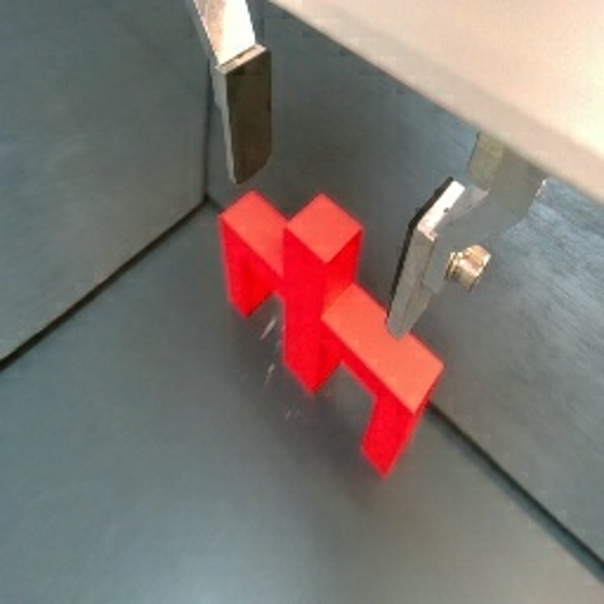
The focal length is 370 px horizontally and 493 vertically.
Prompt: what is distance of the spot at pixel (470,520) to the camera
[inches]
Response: 9 inches

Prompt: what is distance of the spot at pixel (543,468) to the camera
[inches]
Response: 9 inches

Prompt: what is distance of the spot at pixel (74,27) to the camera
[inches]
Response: 11 inches

